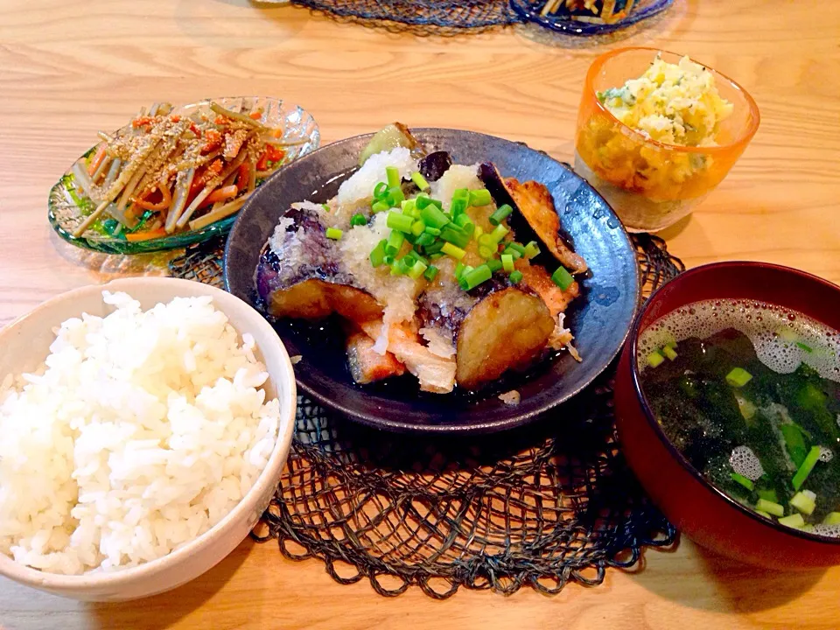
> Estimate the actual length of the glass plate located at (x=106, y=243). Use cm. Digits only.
15.8
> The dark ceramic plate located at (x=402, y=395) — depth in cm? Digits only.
35.2
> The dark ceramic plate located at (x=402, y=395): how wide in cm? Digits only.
20.1
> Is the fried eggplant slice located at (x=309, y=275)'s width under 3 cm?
nope
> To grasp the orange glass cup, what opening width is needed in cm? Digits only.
9.8
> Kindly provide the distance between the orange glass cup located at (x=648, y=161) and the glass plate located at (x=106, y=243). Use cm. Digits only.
29.2
